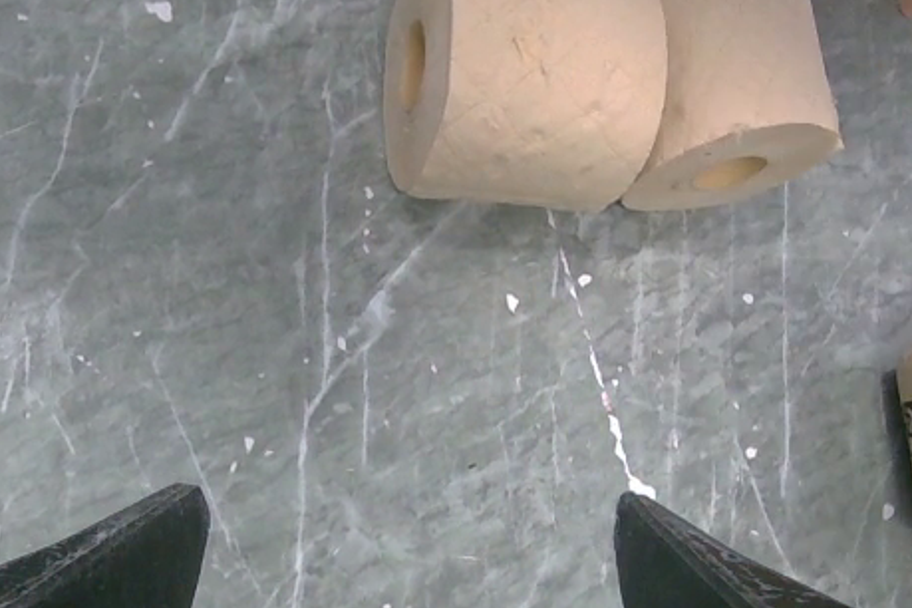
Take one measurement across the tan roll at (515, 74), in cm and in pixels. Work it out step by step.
Physical size ≈ 13.9 cm
Opposite edges: (387, 63), (664, 88)
Apparent size = sqrt((664 - 387)^2 + (88 - 63)^2) = 278 px
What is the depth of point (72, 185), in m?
0.359
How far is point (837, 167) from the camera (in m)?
0.513
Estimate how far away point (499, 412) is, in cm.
40.9
